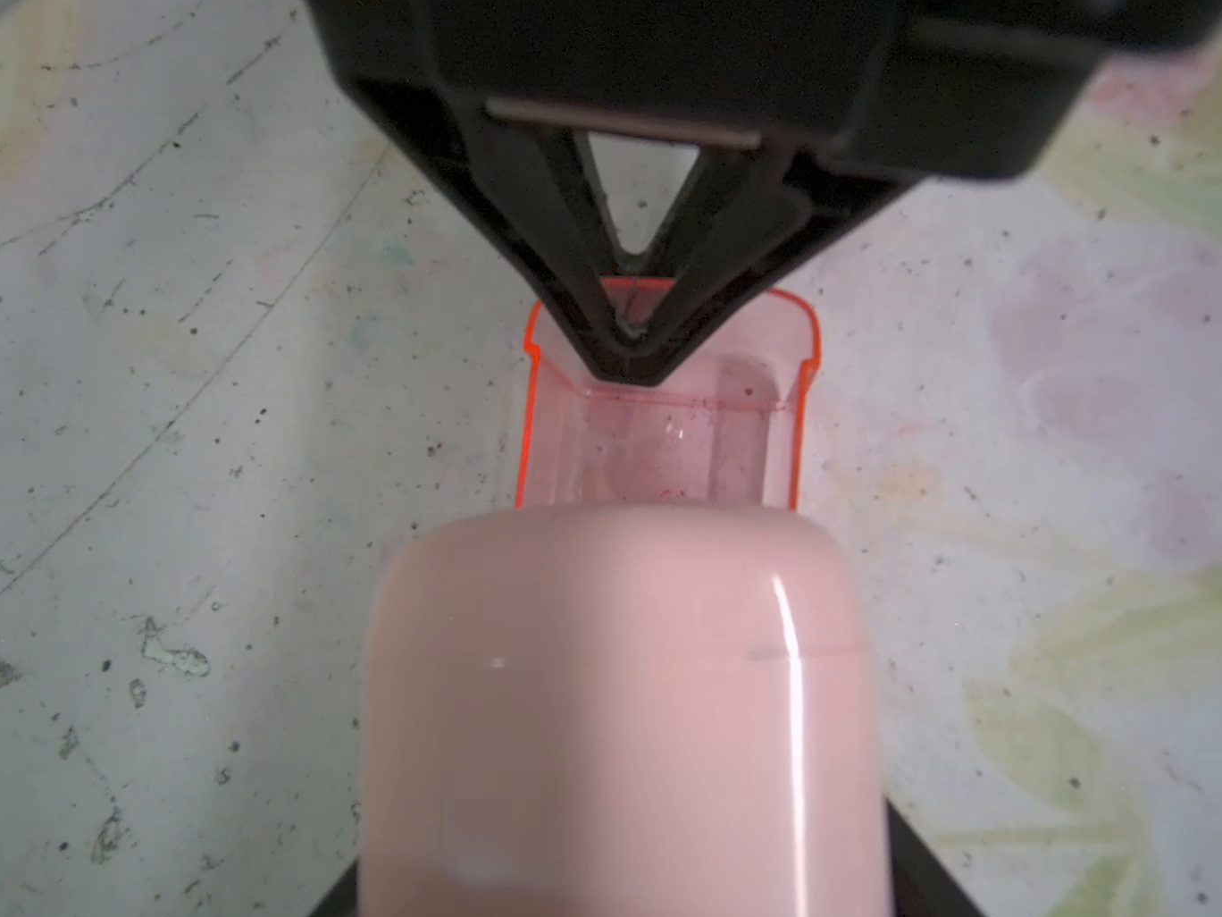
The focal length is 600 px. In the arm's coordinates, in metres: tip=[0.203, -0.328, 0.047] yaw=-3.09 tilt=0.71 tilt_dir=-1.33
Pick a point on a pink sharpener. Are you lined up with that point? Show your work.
Pink sharpener: pixel (623, 759)
Where the gripper would land if lowered straight down: (643, 801)
Error right in the image ~ 0.005 m (measured parallel to the ground, though from here the point appears left of the landing spot)
Error up in the image ~ 0.016 m
Image right, in the arm's axes = (cos(yaw), sin(yaw)) = (cos(-3.09), sin(-3.09)) = (-0.999, -0.052)
Image up, in the arm's axes = (-sin(yaw), cos(yaw)) = (0.052, -0.999)
Move = error right * image right + error up * image up = 0.005 * (-0.999, -0.052) + 0.016 * (0.052, -0.999) = (-0.004, -0.016) m
Goal = tip + move = (0.203, -0.328) + (-0.004, -0.016) = (0.199, -0.344) m
Distance to move = sqrt((-0.004)**2 + (-0.016)**2) = 0.016 m
Lined up (within 0.02 m)? 0.016 < 0.02, so yes
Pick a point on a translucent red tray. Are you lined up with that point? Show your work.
Translucent red tray: pixel (660, 443)
Where the gripper would land if lowered straight down: (643, 801)
Error right in the image ~ -0.002 m
Error up in the image ~ 0.063 m
Image right, in the arm's axes = (cos(yaw), sin(yaw)) = (cos(-3.09), sin(-3.09)) = (-0.999, -0.052)
Image up, in the arm's axes = (-sin(yaw), cos(yaw)) = (0.052, -0.999)
Move = error right * image right + error up * image up = -0.002 * (-0.999, -0.052) + 0.063 * (0.052, -0.999) = (0.005, -0.063) m
Goal = tip + move = (0.203, -0.328) + (0.005, -0.063) = (0.208, -0.391) m
Distance to move = sqrt(0.005**2 + (-0.063)**2) = 0.063 m
Lined up (within 0.02 m)? 0.063 >= 0.02, so no
